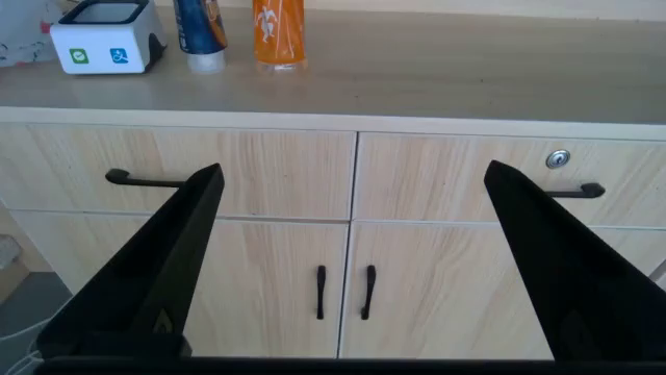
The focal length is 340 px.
drawers pixel - [250, 178]
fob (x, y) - No fob visible
